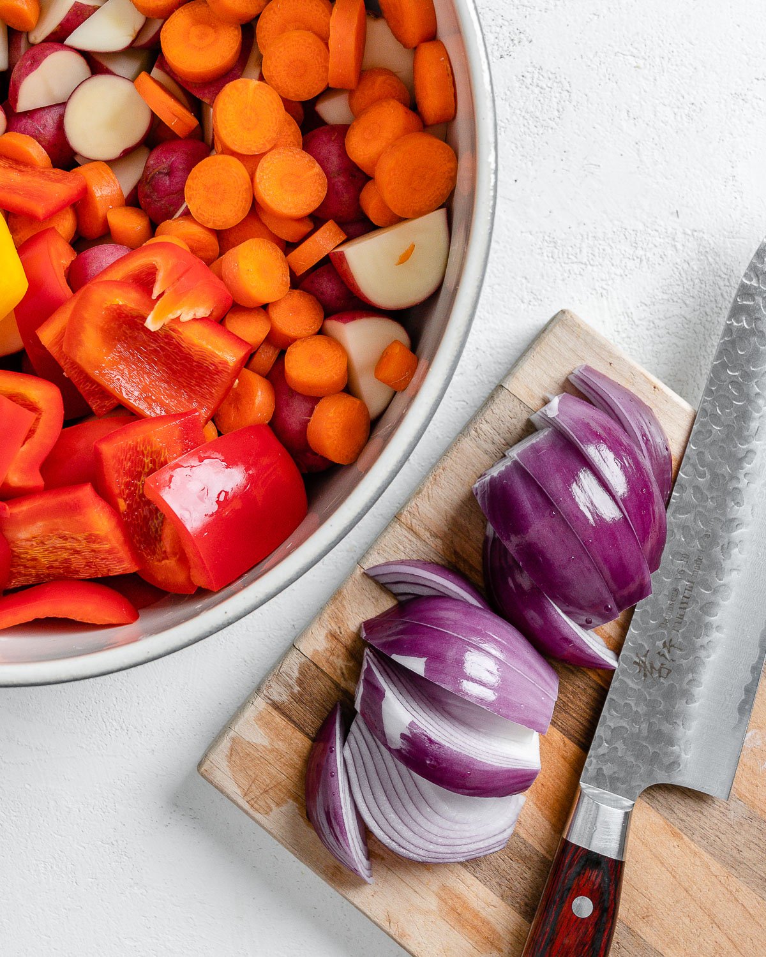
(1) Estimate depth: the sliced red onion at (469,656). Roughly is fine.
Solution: The sliced red onion at (469,656) sits about 40 centimeters away.
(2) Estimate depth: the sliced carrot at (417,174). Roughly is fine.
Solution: The sliced carrot at (417,174) sits about 37 centimeters away.
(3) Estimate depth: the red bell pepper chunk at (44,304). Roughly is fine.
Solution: The red bell pepper chunk at (44,304) sits about 38 centimeters away.
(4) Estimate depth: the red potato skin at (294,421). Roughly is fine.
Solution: The red potato skin at (294,421) sits about 40 centimeters away.
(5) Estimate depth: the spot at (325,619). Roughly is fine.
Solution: The spot at (325,619) sits about 43 centimeters away.
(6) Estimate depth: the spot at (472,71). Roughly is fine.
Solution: The spot at (472,71) sits about 34 centimeters away.
